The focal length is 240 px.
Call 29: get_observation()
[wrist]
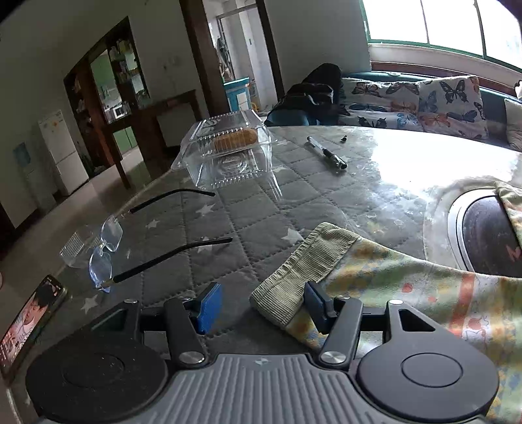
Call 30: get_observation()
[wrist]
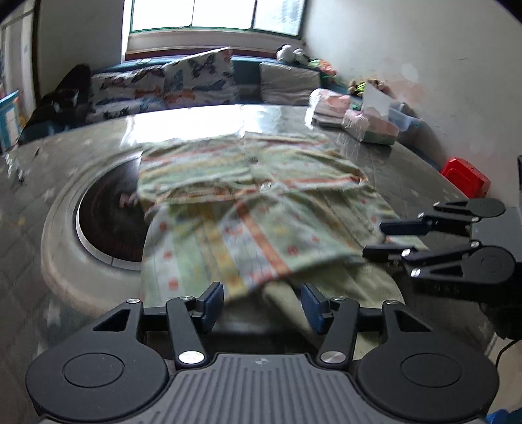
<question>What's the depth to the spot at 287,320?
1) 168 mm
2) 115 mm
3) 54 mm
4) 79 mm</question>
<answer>1)</answer>
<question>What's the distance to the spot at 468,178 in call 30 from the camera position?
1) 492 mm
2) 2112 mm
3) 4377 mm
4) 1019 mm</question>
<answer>4)</answer>
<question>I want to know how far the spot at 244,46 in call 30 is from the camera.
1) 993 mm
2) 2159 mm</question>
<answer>2)</answer>
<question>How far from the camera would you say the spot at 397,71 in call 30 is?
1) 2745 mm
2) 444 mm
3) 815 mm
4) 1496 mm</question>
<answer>4)</answer>
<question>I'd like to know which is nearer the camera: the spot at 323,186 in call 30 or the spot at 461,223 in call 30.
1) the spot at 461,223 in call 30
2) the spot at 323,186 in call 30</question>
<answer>1)</answer>
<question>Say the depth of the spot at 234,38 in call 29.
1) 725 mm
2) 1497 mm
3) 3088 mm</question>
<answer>3)</answer>
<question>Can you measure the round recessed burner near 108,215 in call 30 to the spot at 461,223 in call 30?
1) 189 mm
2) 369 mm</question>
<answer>2)</answer>
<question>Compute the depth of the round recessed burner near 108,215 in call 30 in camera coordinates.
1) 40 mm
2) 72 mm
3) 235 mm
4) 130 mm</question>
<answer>3)</answer>
